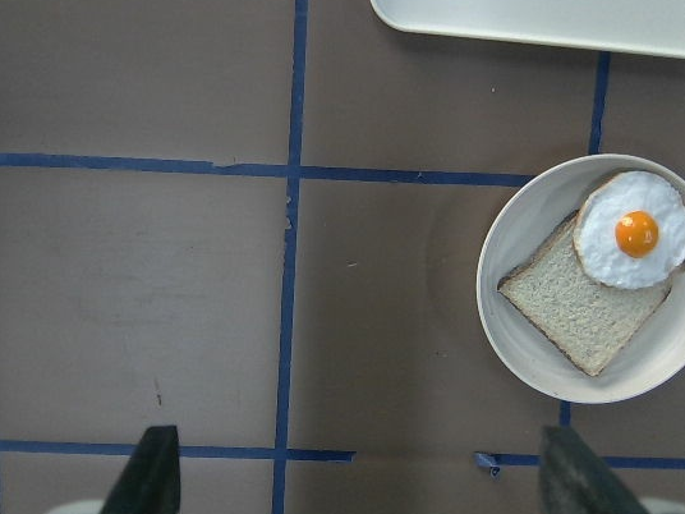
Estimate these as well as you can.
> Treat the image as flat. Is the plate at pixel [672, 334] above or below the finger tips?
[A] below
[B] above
[B] above
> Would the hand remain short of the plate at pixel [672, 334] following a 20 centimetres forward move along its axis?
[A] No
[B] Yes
[B] Yes
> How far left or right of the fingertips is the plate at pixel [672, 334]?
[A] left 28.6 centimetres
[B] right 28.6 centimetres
[B] right 28.6 centimetres
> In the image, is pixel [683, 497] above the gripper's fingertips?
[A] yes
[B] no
[B] no
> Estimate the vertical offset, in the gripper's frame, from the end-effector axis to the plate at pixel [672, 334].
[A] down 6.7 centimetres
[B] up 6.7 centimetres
[A] down 6.7 centimetres
